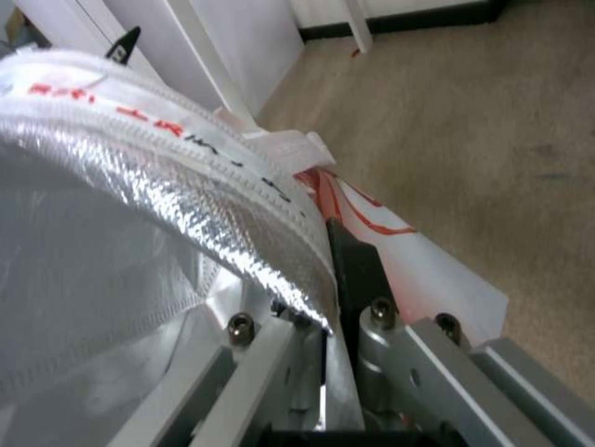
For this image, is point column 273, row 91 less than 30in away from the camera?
No
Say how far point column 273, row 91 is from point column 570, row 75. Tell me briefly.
The Euclidean distance from point column 273, row 91 to point column 570, row 75 measures 44in.
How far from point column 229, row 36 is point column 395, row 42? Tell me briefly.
The distance separating point column 395, row 42 and point column 229, row 36 is roughly 27in.
